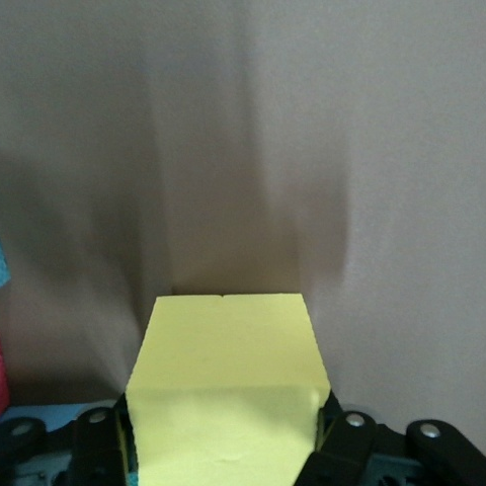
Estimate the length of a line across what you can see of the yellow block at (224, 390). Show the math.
Real size ≈ 5.8 cm
Edges: (127, 390), (329, 390)
Apparent size = 329 − 127 = 202 px
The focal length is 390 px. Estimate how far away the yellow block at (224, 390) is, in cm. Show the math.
Distance from the camera = focal length × real size / apparent size = 390 × 5.8 / 202 = 11.2 cm
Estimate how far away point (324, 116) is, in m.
0.145
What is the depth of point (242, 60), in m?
0.138
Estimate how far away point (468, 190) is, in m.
0.156
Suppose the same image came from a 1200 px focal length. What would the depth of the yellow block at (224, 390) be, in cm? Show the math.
Distance from the camera = focal length × real size / apparent size = 1200 × 5.8 / 202 = 34.5 cm
